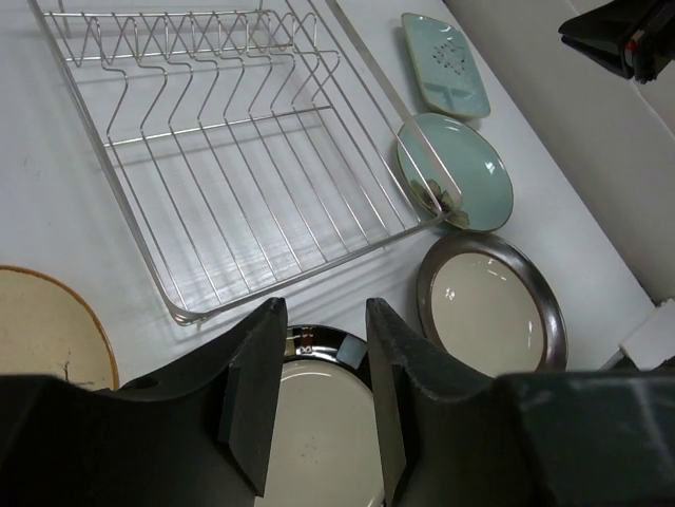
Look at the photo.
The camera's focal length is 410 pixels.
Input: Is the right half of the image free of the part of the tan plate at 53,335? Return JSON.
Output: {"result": "yes"}
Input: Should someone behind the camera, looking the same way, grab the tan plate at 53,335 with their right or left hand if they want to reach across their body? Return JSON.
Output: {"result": "right"}
